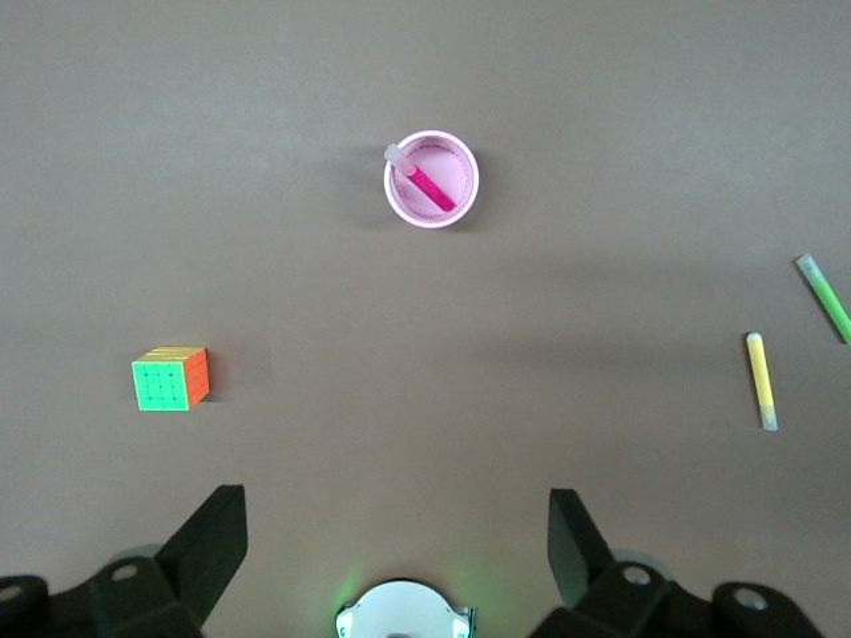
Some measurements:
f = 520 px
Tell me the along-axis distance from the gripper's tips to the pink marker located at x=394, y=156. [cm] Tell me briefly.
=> About 32.3 cm along the axis.
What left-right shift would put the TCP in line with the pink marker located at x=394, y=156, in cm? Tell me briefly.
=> Roughly 2.2 cm to the left.
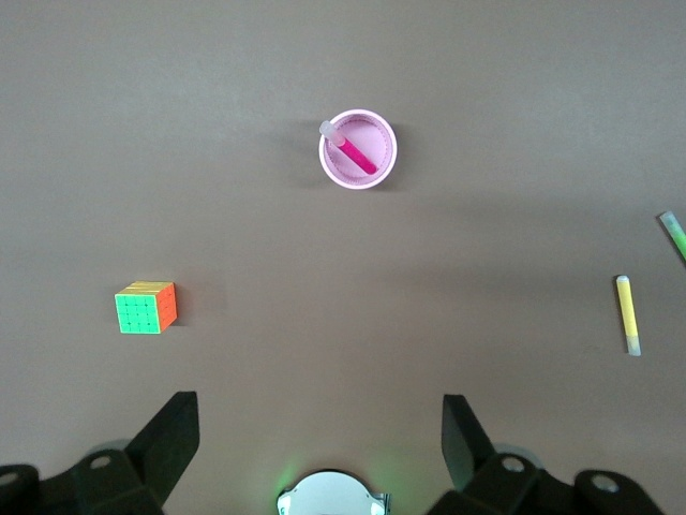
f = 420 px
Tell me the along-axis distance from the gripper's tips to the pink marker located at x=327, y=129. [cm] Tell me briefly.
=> About 31.3 cm along the axis.
